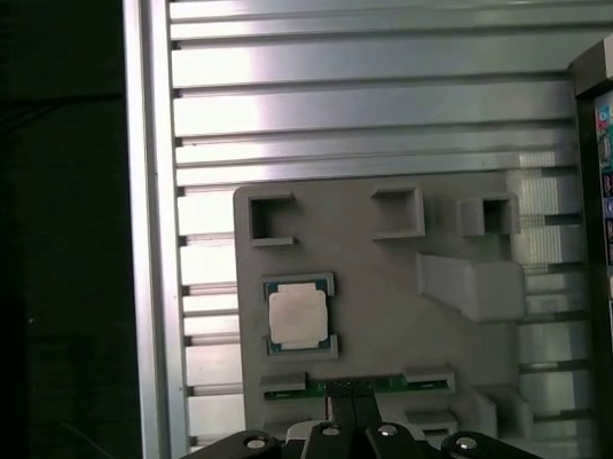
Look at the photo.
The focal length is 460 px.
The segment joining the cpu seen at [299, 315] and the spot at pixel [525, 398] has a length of 19.6 cm.
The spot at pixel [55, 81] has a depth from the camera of 121.6 cm.
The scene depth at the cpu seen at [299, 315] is 34.3 cm.
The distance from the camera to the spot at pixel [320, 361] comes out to 35.7 cm.
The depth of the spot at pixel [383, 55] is 36.7 cm.
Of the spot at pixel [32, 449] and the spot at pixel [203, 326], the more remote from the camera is the spot at pixel [32, 449].
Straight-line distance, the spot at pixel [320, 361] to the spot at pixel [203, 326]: 9.7 cm.
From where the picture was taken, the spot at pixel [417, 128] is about 36.6 cm away.
